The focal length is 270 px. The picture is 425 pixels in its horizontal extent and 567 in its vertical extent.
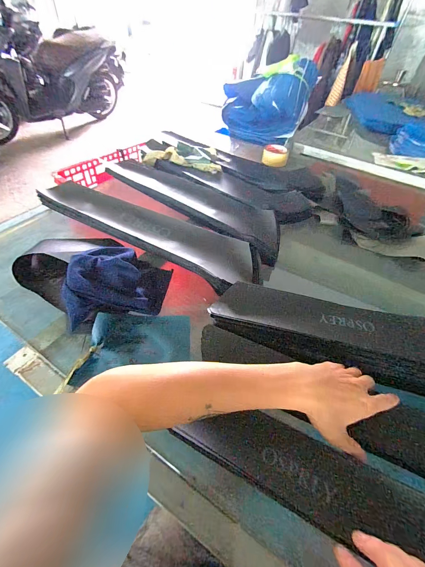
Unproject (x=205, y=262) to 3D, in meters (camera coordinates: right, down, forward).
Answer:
(-0.014, -0.046, 0.571)

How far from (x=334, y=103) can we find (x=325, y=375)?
2205 mm

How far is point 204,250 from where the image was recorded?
0.59 m

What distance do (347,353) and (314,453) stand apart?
0.530 feet

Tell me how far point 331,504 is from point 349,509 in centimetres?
2.2

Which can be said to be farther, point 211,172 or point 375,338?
point 211,172

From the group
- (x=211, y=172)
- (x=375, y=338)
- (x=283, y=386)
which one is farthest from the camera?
(x=211, y=172)

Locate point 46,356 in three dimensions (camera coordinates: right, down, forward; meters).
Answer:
(-0.284, 0.125, 0.454)

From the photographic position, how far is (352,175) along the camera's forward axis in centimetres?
93.3

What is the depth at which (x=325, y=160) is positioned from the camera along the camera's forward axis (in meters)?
1.04

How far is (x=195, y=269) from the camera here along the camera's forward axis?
57.4cm

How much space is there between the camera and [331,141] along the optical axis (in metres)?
2.32

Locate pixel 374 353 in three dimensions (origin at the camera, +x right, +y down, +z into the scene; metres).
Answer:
(0.263, 0.113, 0.430)

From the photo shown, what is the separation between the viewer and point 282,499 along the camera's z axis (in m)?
0.34

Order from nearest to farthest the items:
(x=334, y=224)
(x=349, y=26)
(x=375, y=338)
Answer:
(x=375, y=338) < (x=334, y=224) < (x=349, y=26)

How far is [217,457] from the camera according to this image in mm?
345

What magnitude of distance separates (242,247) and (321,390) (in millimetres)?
338

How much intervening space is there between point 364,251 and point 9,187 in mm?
2420

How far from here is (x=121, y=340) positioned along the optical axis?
1.500 feet

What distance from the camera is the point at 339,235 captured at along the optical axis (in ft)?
2.30

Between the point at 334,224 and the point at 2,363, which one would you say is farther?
the point at 334,224

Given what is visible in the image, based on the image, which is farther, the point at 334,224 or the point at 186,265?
the point at 334,224

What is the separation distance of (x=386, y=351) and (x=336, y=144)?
2426mm
